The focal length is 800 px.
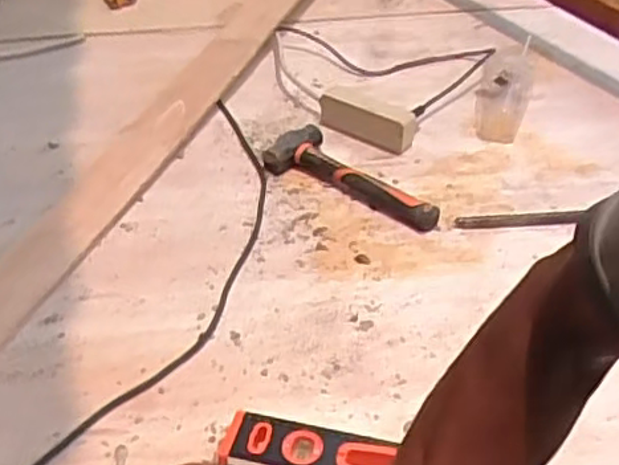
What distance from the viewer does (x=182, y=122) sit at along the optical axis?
1199mm

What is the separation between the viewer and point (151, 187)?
1102 millimetres

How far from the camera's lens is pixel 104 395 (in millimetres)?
870

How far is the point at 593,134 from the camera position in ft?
4.107

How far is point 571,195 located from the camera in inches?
45.24

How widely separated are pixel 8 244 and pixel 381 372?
1.635ft

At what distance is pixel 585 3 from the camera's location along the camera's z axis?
136.9 cm

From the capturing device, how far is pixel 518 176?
1175 millimetres

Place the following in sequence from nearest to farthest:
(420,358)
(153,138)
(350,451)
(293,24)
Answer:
(350,451), (420,358), (153,138), (293,24)

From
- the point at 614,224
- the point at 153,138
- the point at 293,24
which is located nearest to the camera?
the point at 614,224

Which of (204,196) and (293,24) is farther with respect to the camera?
(293,24)

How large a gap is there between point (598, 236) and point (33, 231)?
81.7 centimetres

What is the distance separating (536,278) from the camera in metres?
0.505

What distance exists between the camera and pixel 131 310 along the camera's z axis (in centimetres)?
96.0

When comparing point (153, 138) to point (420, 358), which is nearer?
point (420, 358)

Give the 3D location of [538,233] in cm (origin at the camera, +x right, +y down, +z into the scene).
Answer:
(31.3, 0.2, 108.0)

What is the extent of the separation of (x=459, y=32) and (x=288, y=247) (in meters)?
0.667

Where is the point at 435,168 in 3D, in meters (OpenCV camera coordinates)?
(0.190, -0.096, 1.198)

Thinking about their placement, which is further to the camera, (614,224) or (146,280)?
(146,280)

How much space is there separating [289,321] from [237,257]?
12.5 cm

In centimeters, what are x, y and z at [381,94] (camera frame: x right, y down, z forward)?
(11.6, -22.2, 128.7)

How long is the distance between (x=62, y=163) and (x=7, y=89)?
8.16 inches

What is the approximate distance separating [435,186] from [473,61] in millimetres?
349
